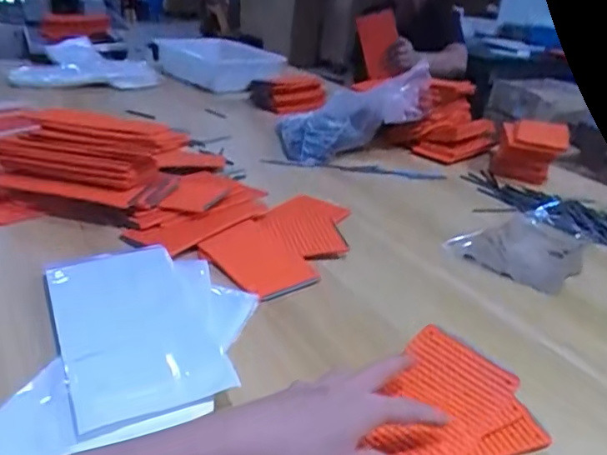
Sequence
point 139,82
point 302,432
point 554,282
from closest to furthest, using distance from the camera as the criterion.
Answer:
1. point 302,432
2. point 554,282
3. point 139,82

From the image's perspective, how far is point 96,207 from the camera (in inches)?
27.52

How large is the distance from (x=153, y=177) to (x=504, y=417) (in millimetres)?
537

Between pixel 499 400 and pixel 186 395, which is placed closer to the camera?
pixel 186 395

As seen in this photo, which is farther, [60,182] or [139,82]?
[139,82]

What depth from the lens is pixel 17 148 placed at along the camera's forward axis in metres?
0.680

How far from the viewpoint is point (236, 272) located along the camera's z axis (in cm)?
71.7

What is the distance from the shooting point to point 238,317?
0.570 meters

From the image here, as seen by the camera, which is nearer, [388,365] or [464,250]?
[388,365]

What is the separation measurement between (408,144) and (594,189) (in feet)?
1.313

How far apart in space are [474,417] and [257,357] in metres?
0.222

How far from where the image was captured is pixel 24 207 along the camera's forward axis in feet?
2.268

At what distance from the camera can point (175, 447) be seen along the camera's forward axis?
31.5 cm

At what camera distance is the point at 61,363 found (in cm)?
46.3

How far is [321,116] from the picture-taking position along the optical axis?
1.123 metres

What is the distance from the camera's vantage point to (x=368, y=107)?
3.850 ft

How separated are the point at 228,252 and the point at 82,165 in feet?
0.702

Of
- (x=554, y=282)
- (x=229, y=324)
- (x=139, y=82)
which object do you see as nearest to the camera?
(x=229, y=324)

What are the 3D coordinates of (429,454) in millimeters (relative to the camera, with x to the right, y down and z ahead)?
(98, 177, 427)

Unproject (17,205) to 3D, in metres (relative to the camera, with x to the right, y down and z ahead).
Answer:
(-0.360, -0.028, 0.692)

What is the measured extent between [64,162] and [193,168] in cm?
23.0

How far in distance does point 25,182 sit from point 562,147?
3.334 ft

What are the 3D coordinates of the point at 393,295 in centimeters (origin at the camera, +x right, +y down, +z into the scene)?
(16.5, 12.4, 100.2)
